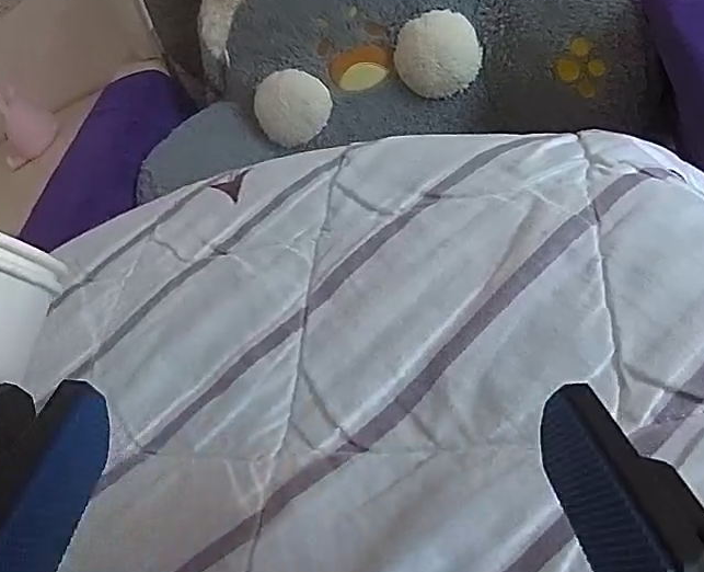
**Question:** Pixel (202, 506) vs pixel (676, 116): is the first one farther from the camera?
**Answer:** No

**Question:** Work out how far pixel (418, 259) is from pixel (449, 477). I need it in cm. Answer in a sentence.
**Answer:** The distance of pixel (418, 259) from pixel (449, 477) is about 8.5 cm.

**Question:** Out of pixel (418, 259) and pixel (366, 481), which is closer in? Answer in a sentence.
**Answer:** Measured from the camera, the closer of pixel (418, 259) and pixel (366, 481) is pixel (366, 481).

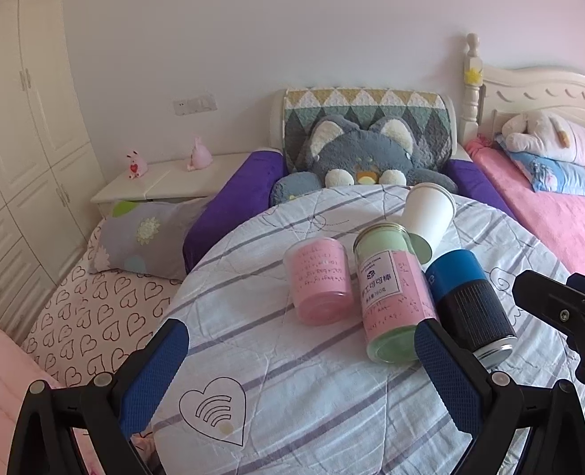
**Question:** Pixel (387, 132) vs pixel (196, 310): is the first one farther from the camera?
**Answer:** Yes

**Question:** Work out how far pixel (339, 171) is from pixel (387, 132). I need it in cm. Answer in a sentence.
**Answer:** The distance of pixel (339, 171) from pixel (387, 132) is about 22.5 cm.

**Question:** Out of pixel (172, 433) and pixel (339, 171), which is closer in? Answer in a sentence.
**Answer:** Measured from the camera, the closer of pixel (172, 433) and pixel (339, 171) is pixel (172, 433).

